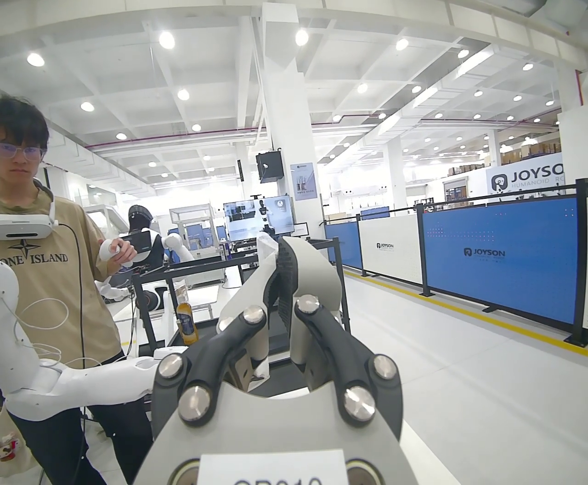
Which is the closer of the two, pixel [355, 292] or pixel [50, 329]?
Pixel [50, 329] is closer.
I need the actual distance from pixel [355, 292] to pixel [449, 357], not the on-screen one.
It comes to 5.1 feet.
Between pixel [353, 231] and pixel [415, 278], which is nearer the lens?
The nearer one is pixel [415, 278].
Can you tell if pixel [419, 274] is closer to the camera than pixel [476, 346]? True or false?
False
